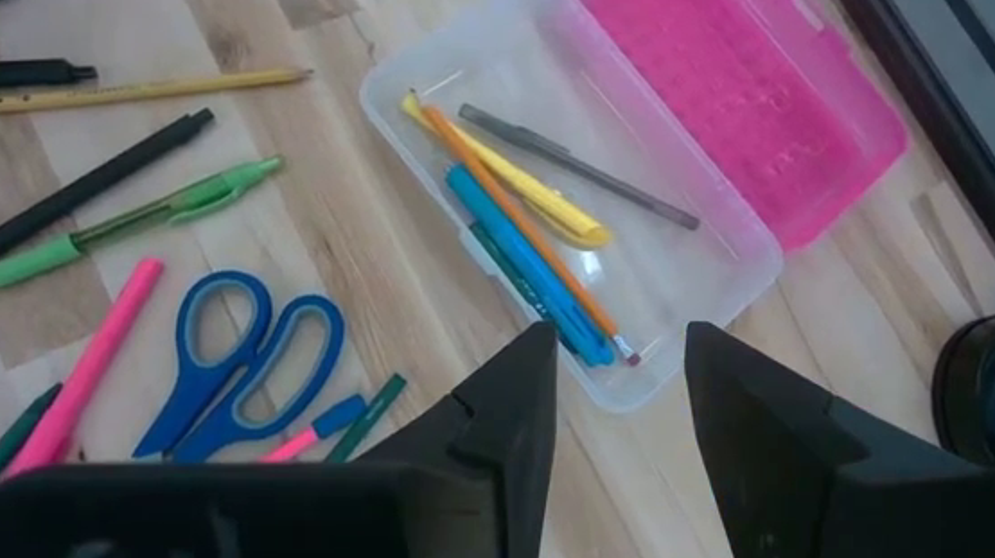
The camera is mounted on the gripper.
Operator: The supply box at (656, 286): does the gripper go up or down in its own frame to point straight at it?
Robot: Down
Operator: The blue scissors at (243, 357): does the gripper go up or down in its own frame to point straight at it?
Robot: Down
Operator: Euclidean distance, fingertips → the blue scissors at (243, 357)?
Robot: 23.3 cm
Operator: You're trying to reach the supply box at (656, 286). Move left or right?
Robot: Right
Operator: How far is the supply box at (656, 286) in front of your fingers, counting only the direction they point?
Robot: 20.8 cm
